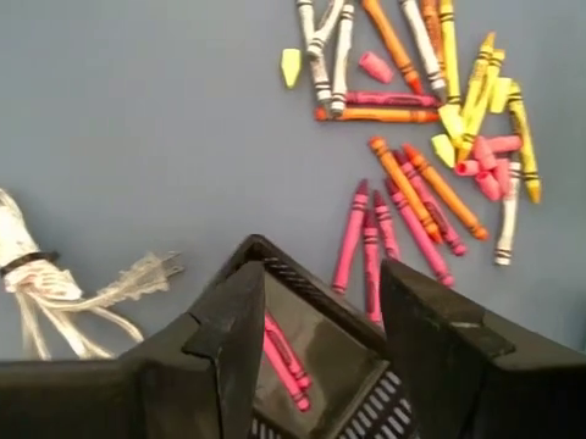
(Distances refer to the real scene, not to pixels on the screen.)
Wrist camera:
The spot at pixel <466, 349> lies at a distance from the spot at pixel <298, 348> of about 226mm.
The distance from the camera to the spot at pixel <407, 344> comes out to 89mm.
The picture puts the spot at pixel <426, 388> at a depth of 80mm.
The camera sees the spot at pixel <298, 348> at a depth of 279mm.
